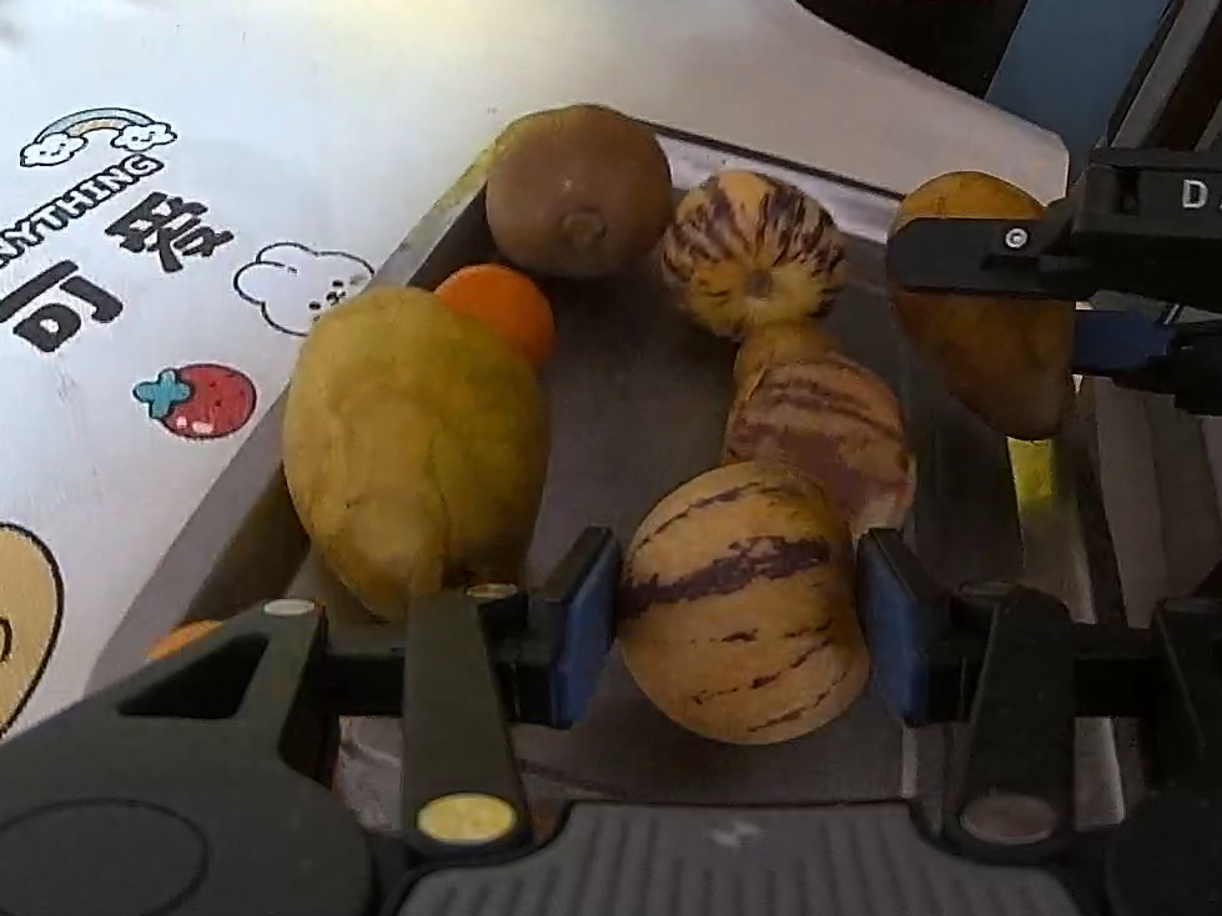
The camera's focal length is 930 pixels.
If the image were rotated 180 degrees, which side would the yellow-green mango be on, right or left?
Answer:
Right.
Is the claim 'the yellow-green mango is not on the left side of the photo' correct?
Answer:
No.
